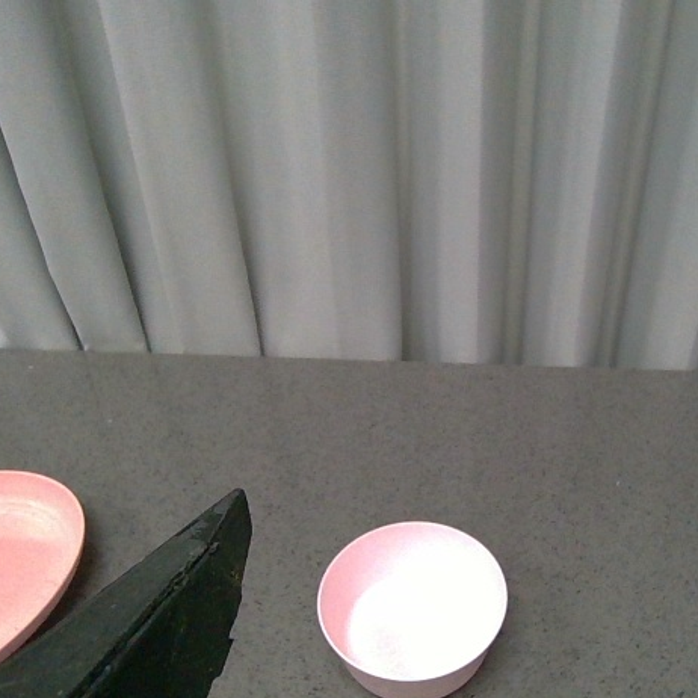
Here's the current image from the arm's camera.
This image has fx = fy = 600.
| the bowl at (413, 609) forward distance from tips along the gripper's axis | 20.7 centimetres |
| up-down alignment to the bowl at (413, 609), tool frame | Down: 29.1 centimetres |
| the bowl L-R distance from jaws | Left: 2.5 centimetres |
